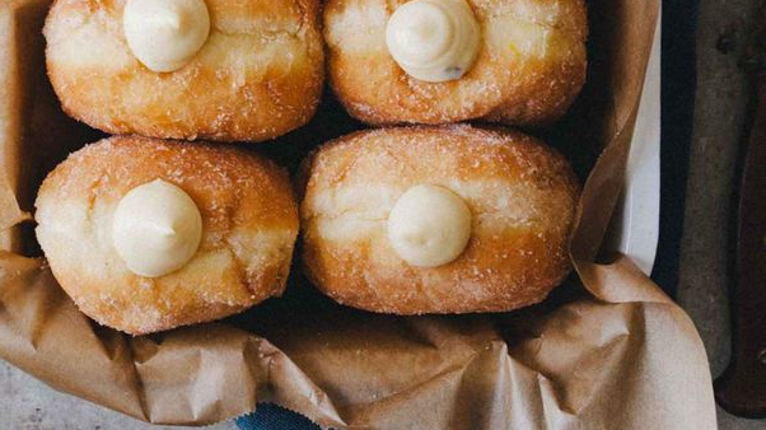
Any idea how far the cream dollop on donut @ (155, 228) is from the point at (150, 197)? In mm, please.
10 mm

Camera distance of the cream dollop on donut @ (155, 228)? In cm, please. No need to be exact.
54 cm

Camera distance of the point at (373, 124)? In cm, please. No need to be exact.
58 cm

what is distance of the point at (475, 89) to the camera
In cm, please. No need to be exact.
56 cm

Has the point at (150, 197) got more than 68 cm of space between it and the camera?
no

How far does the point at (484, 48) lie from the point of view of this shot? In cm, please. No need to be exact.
56 cm

